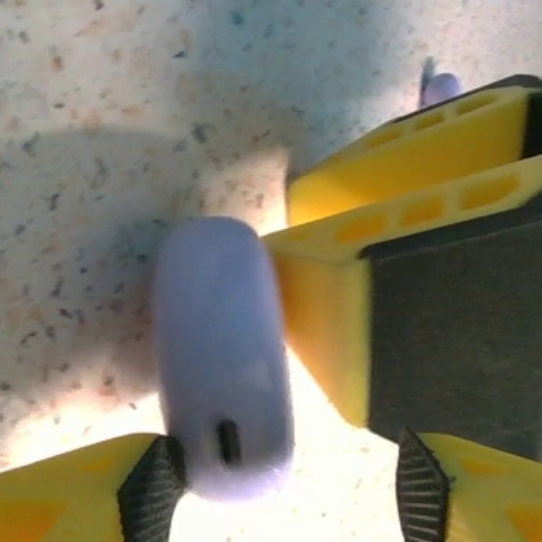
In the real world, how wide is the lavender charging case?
2.1 centimetres
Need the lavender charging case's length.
4.6 centimetres
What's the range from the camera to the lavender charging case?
9.1 centimetres
